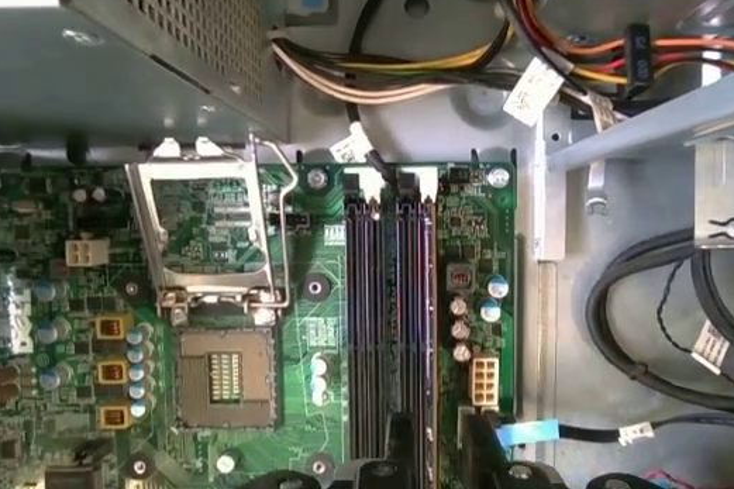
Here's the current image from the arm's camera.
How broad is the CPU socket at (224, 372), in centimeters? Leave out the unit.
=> 3.9
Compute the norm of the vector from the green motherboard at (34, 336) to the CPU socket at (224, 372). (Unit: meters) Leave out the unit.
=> 0.080
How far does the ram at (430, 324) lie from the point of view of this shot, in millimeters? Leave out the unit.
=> 214
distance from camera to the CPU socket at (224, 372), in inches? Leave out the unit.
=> 9.0
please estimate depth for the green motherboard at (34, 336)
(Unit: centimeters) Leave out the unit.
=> 22.7
